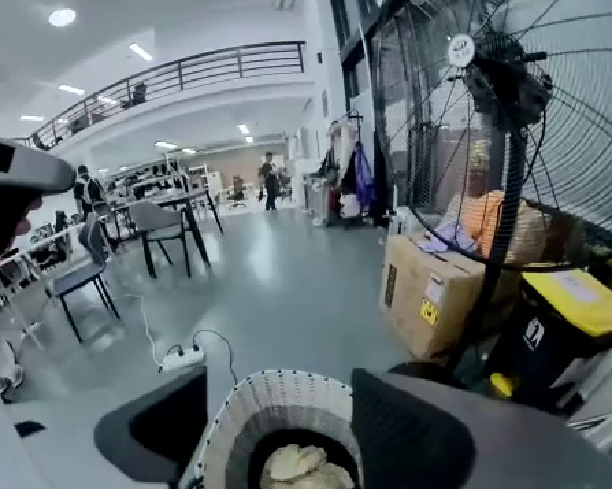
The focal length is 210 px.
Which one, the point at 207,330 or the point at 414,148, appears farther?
the point at 414,148

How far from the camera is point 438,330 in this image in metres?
0.747

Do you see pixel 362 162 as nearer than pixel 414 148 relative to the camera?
No

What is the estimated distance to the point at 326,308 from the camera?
1.278 m

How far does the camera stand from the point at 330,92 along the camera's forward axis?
3.039m

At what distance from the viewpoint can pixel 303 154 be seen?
14.923 ft

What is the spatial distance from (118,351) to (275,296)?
1140mm

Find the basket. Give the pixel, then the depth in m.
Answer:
(248, 402), 0.401 m

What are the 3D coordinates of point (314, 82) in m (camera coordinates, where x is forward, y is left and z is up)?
(3.643, -0.237, 3.196)

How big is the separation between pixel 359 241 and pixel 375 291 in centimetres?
101.3

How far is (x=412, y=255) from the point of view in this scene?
2.888 feet

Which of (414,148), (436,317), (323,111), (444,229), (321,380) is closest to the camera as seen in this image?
(321,380)

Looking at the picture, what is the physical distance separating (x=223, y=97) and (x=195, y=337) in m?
4.465

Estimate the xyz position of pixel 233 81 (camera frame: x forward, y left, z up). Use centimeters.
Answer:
(344.5, 131.4, 327.0)

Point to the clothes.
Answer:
[306, 480]

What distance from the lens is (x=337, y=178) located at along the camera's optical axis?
10.960 feet

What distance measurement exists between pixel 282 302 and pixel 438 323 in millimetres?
948

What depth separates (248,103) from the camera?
387.2 centimetres

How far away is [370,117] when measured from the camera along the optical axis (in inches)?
98.81
